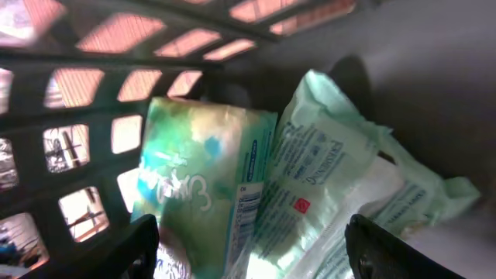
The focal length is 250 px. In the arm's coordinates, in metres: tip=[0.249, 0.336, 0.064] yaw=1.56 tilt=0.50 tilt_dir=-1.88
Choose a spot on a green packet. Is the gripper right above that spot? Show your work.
Green packet: at (198, 186)
Spot straight below the gripper: (247, 229)
Offset right in the picture ≈ -0.014 m
Offset up in the picture ≈ 0.020 m
Picture right, in the arm's axes = (cos(yaw), sin(yaw)) = (cos(1.56), sin(1.56)) = (0.011, 1.000)
Picture up, in the arm's axes = (-sin(yaw), cos(yaw)) = (-1.000, 0.011)
Move = offset right × picture right + offset up × picture up = -0.014 × (0.011, 1.000) + 0.020 × (-1.000, 0.011) = (-0.020, -0.014) m
Target = tip + move = (0.249, 0.336) + (-0.020, -0.014) = (0.229, 0.322) m
Length of the move = √((-0.020)² + (-0.014)²) = 0.024 m
Lined up (within 0.02 m)? 0.024 ≥ 0.02, so no
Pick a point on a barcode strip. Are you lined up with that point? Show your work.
Barcode strip: at (246, 213)
Spot straight below the gripper: (247, 229)
Offset right in the picture ≈ 0.001 m
Offset up in the picture ≈ 0.010 m
Picture right, in the arm's axes = (cos(yaw), sin(yaw)) = (cos(1.56), sin(1.56)) = (0.011, 1.000)
Picture up, in the arm's axes = (-sin(yaw), cos(yaw)) = (-1.000, 0.011)
Move = offset right × picture right + offset up × picture up = 0.001 × (0.011, 1.000) + 0.010 × (-1.000, 0.011) = (-0.010, 0.001) m
Target = tip + move = (0.249, 0.336) + (-0.010, 0.001) = (0.239, 0.337) m
Length of the move = √((-0.010)² + 0.001²) = 0.010 m
Lined up (within 0.02 m)? 0.010 < 0.02, so yes
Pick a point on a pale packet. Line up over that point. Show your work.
Pale packet: at (325, 170)
Spot straight below the gripper: (247, 229)
Offset right in the picture ≈ 0.024 m
Offset up in the picture ≈ 0.024 m
Picture right, in the arm's axes = (cos(yaw), sin(yaw)) = (cos(1.56), sin(1.56)) = (0.011, 1.000)
Picture up, in the arm's axes = (-sin(yaw), cos(yaw)) = (-1.000, 0.011)
Move = offset right × picture right + offset up × picture up = 0.024 × (0.011, 1.000) + 0.024 × (-1.000, 0.011) = (-0.024, 0.024) m
Target = tip + move = (0.249, 0.336) + (-0.024, 0.024) = (0.225, 0.360) m
Length of the move = √((-0.024)² + 0.024²) = 0.034 m
Lined up before the move (within 0.02 m)? 0.034 ≥ 0.02, so no
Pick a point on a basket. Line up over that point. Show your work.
Basket: at (86, 101)
Spot straight below the gripper: (247, 229)
Offset right in the picture ≈ -0.053 m
Offset up in the picture ≈ 0.047 m
Picture right, in the arm's axes = (cos(yaw), sin(yaw)) = (cos(1.56), sin(1.56)) = (0.011, 1.000)
Picture up, in the arm's axes = (-sin(yaw), cos(yaw)) = (-1.000, 0.011)
Move = offset right × picture right + offset up × picture up = -0.053 × (0.011, 1.000) + 0.047 × (-1.000, 0.011) = (-0.048, -0.052) m
Target = tip + move = (0.249, 0.336) + (-0.048, -0.052) = (0.201, 0.284) m
Length of the move = √((-0.048)² + (-0.052)²) = 0.071 m
Lined up before the move (within 0.02 m)? 0.071 ≥ 0.02, so no
